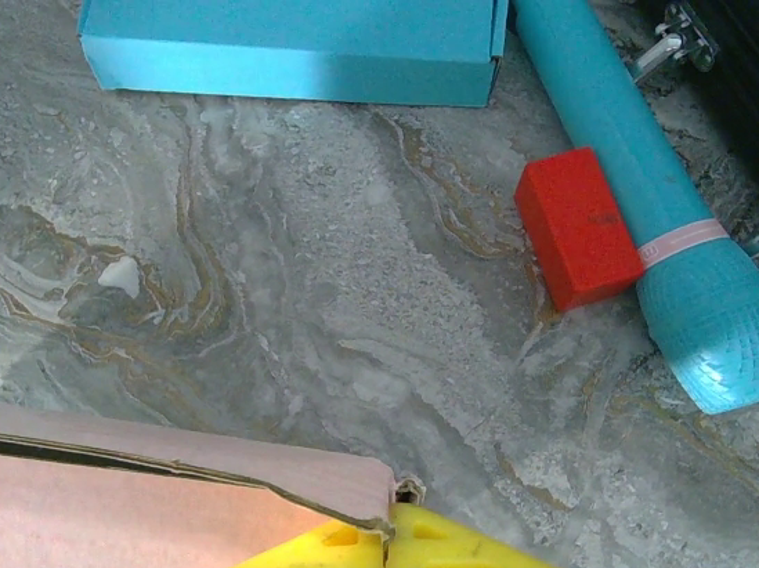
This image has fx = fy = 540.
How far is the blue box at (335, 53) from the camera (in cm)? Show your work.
Real span ≈ 19.6 cm
Edge pixels: (85, 53), (501, 53)
Span in pixels = 501 − 85 = 416 px
Distance from the camera = focal length × real span / span in pixels = 540 × 19.6 / 416 = 25.4 cm
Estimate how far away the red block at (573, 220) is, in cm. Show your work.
Real span ≈ 6.3 cm
Edge pixels: (549, 157), (603, 298)
Span in pixels = √((603 − 549)² + (298 − 157)²) = 151 px
Distance from the camera = focal length × real span / span in pixels = 540 × 6.3 / 151 = 22.5 cm
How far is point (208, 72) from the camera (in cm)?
26.0
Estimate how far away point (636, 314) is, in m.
0.238
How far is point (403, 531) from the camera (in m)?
0.082
